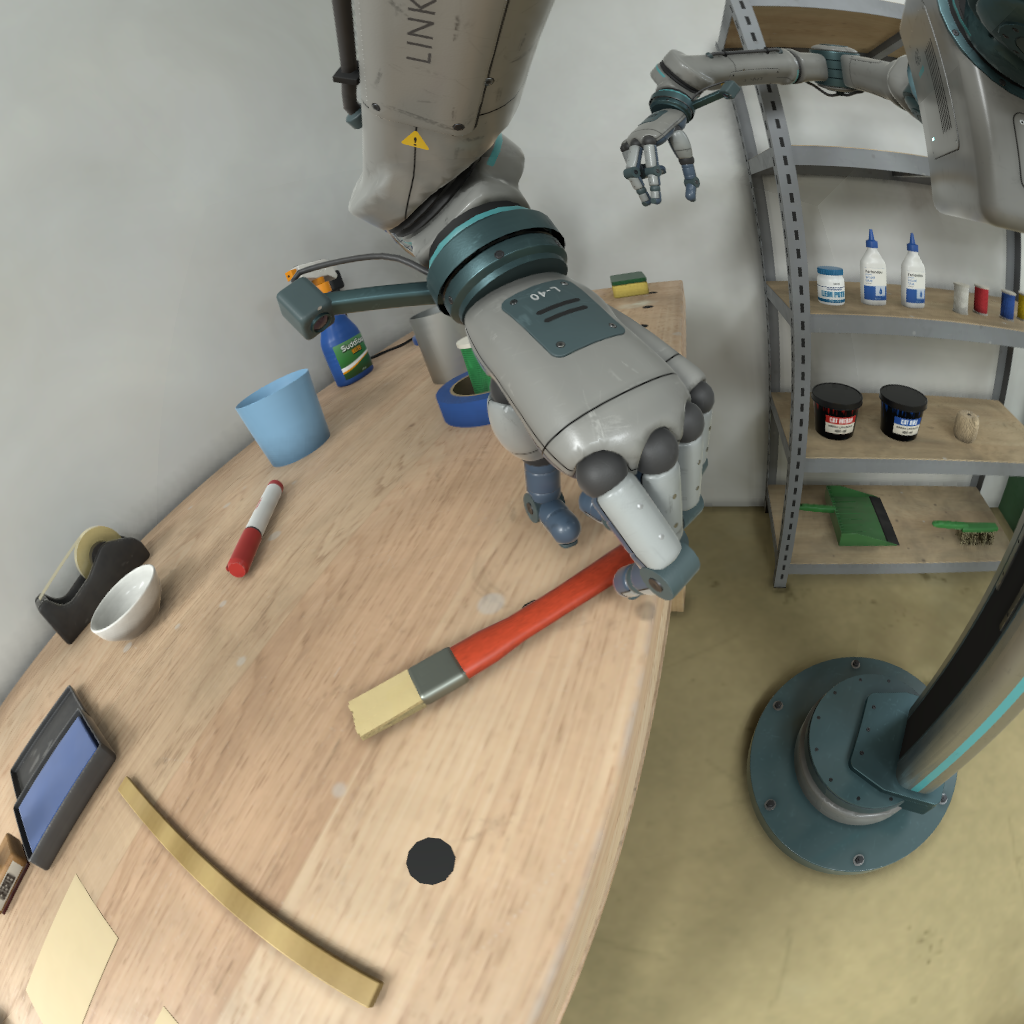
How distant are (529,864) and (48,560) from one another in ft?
1.984

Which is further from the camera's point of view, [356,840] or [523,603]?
[523,603]

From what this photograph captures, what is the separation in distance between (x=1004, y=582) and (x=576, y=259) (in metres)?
1.280

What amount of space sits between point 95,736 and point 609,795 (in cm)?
30.6

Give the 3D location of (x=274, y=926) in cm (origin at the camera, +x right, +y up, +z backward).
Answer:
(-8.8, -15.3, -10.0)

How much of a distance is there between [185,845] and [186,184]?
2.665 feet

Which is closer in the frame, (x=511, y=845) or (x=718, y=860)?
(x=511, y=845)

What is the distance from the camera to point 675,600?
1202 mm

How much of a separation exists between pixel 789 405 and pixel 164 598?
1427 mm

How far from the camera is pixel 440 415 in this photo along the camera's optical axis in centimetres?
45.8

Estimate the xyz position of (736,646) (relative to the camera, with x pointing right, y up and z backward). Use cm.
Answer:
(60.1, -36.0, -107.2)

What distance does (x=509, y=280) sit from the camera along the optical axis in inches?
6.66

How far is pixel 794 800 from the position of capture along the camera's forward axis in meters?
0.669

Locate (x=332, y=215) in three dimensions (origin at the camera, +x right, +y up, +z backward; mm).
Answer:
(-366, 605, -735)

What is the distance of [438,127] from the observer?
0.118m

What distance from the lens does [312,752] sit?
6.72 inches

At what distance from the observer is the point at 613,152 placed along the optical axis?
93.7 cm

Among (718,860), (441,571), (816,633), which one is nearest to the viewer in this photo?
(441,571)

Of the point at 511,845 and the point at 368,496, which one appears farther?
the point at 368,496

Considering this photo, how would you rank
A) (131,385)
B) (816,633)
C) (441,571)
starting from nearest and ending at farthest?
(441,571) < (131,385) < (816,633)

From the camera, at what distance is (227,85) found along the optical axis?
0.429 meters

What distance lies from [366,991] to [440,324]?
1.851 ft

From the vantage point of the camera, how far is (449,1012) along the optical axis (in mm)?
75
